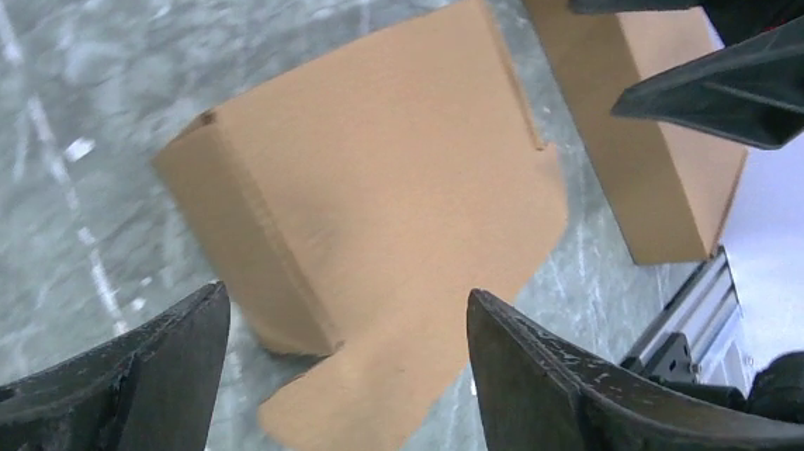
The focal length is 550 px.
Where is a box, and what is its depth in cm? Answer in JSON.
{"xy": [377, 183], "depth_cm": 21.5}
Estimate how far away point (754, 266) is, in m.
0.622
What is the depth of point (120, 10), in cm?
21.3
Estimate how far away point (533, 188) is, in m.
0.289
